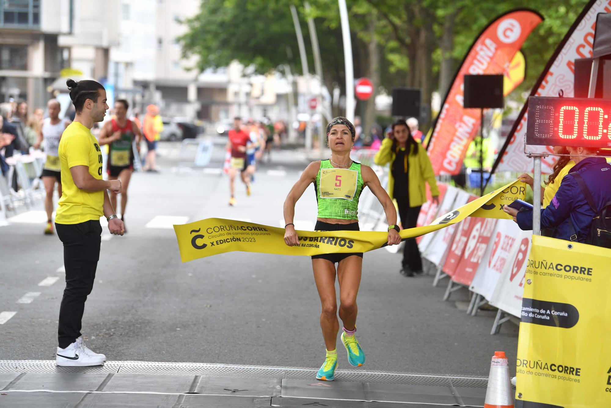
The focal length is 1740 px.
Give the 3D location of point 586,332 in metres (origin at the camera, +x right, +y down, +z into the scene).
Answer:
(1.56, 0.71, 9.66)

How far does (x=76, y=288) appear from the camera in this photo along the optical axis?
12398mm

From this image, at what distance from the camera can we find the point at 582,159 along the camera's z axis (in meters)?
11.0

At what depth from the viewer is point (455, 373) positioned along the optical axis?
13250 mm

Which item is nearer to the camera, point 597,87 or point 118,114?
point 597,87

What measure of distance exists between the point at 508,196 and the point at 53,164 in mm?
13808

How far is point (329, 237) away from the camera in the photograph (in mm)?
12055

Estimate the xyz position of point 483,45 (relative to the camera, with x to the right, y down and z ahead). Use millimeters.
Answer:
(2913, -2595, 28516)

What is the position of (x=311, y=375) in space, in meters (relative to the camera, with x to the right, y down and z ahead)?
(0.04, 1.23, 12.50)

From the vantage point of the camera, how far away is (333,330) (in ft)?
39.7

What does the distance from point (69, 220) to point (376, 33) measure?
59816 millimetres

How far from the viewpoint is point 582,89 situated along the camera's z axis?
649 inches

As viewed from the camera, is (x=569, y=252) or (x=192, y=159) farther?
(x=192, y=159)

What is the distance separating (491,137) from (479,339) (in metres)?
50.1

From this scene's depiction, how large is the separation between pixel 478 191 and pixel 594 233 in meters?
19.1

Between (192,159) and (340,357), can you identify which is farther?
(192,159)

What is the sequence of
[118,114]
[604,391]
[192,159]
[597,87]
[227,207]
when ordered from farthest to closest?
[192,159] > [227,207] > [118,114] > [597,87] > [604,391]

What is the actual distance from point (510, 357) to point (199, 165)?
51.7 m

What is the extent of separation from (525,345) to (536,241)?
1.99 ft

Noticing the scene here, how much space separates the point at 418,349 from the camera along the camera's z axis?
14672mm

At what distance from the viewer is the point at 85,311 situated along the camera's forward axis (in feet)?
54.3

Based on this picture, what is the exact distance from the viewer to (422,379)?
1268 centimetres

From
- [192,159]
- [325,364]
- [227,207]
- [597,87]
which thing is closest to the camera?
[325,364]
